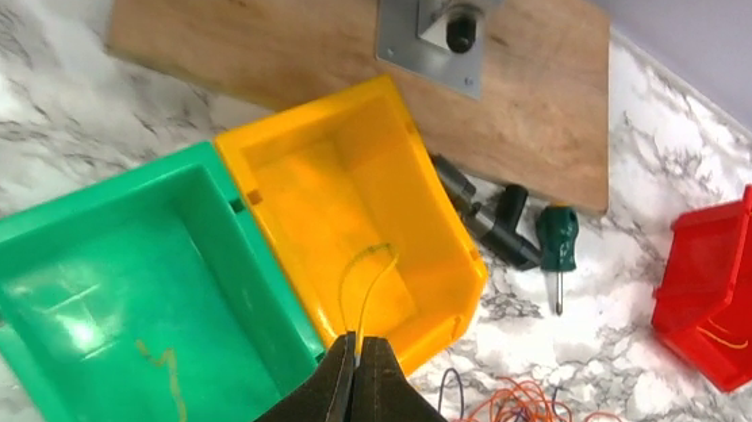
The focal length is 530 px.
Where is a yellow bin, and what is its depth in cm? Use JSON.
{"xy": [336, 179], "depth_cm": 37.5}
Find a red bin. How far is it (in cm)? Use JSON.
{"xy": [724, 296], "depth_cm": 48.7}
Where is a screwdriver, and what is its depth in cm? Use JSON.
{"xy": [559, 222], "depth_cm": 45.4}
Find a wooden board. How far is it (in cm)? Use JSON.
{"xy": [272, 30], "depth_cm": 35.3}
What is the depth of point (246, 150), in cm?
27.4
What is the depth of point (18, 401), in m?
0.270
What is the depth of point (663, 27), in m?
0.573
